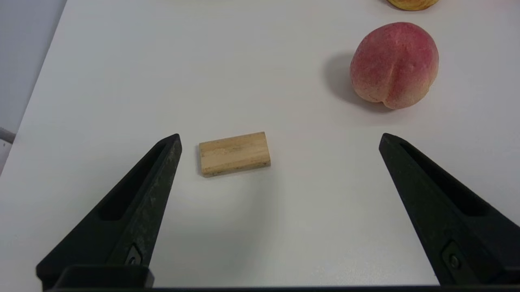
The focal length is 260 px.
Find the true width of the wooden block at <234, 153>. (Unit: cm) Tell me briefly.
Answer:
The breadth of the wooden block at <234, 153> is about 3.1cm.
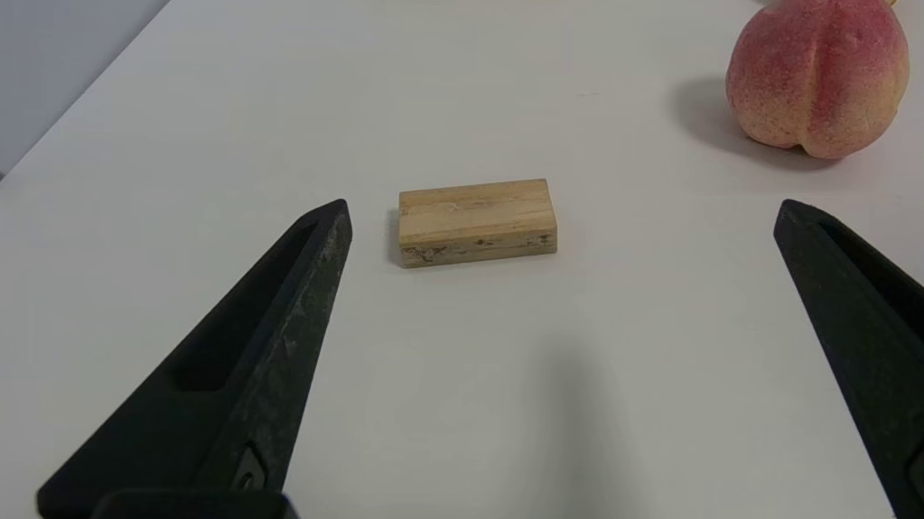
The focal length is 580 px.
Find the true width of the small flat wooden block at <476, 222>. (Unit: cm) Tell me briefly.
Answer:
The breadth of the small flat wooden block at <476, 222> is about 3.1cm.
